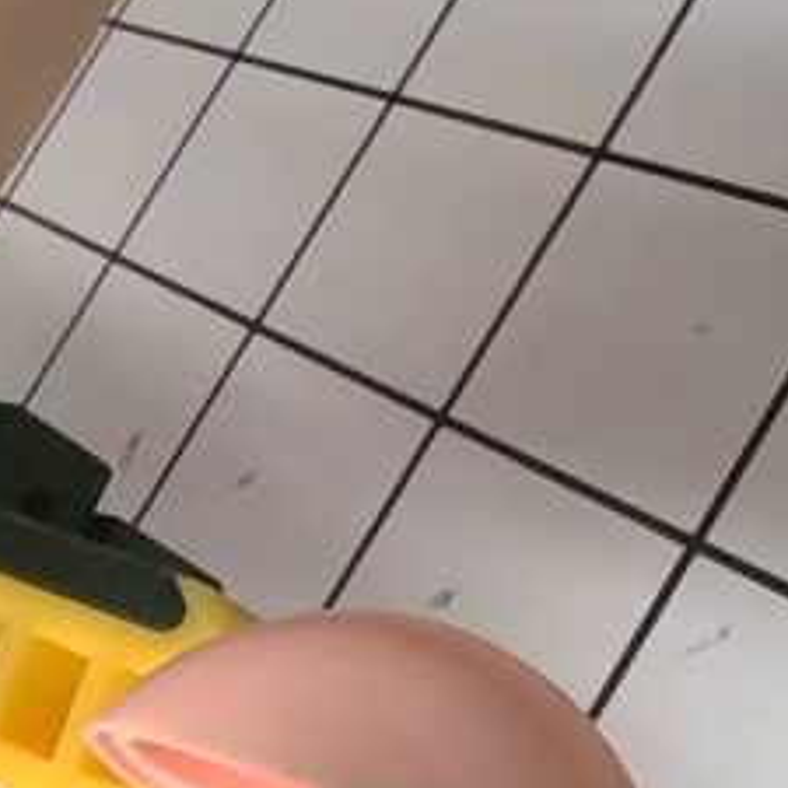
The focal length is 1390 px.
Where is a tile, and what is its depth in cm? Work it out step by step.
Location: (656, 330)
Opposite edges: (574, 470), (730, 200)
Span in pixels = √((730 − 574)² + (470 − 200)²) = 312 px
True span ≈ 9.3 cm
Depth = focal length × true span / span in pixels = 1390 × 9.3 / 312 = 41.4 cm
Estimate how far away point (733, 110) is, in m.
0.423
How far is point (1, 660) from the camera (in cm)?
14.3
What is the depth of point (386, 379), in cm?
46.6
